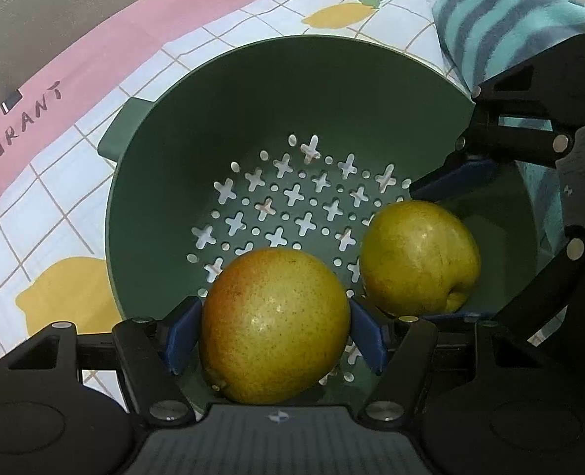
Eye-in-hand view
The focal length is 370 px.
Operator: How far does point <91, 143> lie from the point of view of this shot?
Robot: about 23.8 centimetres
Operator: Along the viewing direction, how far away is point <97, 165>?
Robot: about 23.2 centimetres
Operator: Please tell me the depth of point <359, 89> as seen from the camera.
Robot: about 20.1 centimetres
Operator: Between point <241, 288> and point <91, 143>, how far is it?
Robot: about 19.2 centimetres
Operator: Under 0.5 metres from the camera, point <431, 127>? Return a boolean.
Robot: true
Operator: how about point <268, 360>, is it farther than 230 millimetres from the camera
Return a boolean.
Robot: false
